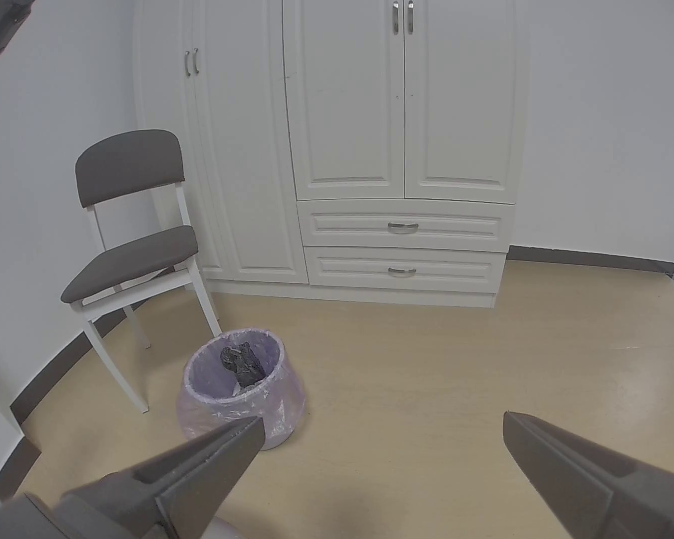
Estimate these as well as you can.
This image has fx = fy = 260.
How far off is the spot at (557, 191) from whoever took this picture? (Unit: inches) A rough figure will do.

Approximately 44 inches.

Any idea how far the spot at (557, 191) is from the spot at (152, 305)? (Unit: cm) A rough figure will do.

Approximately 231 centimeters.

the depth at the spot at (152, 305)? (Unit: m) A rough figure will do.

Somewhere near 1.29 meters.

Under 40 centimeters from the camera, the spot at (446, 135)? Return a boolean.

False

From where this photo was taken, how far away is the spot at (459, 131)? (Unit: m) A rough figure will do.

The spot at (459, 131) sits about 0.72 meters away.

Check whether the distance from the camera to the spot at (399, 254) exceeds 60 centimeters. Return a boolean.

True

